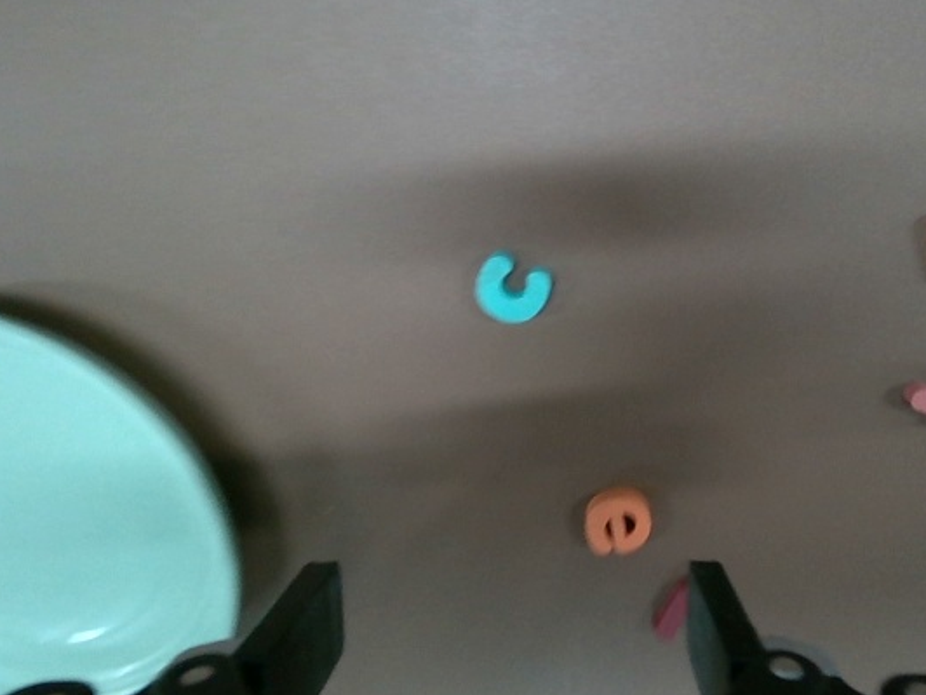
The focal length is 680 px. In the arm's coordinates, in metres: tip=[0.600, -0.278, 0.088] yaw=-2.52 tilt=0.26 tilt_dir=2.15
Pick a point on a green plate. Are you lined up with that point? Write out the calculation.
Green plate: pixel (117, 560)
Going straight down, the gripper lands at: (532, 409)
Offset right in the picture ~ -0.165 m
Offset up in the picture ~ -0.059 m
Picture right, in the arm's axes = (cos(yaw), sin(yaw)) = (cos(-2.52), sin(-2.52)) = (-0.813, -0.582)
Picture up, in the arm's axes = (-sin(yaw), cos(yaw)) = (0.582, -0.813)
Move = offset right * picture right + offset up * picture up = -0.165 * (-0.813, -0.582) + (-0.059) * (0.582, -0.813) = (0.100, 0.144) m
Target = tip + move = (0.600, -0.278) + (0.100, 0.144) = (0.700, -0.134) m
Length of the move = sqrt(0.100**2 + 0.144**2) = 0.175 m
Lined up (within 0.02 m)? 0.175 >= 0.02, so no
